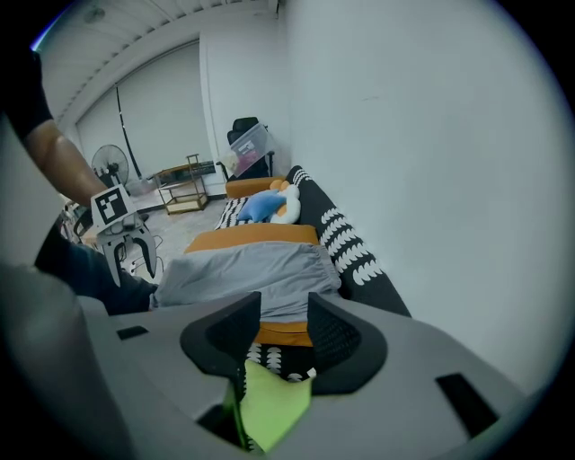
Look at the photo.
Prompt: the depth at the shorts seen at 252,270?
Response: 304 millimeters

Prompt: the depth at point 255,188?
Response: 1207 millimeters

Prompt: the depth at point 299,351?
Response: 357 millimeters

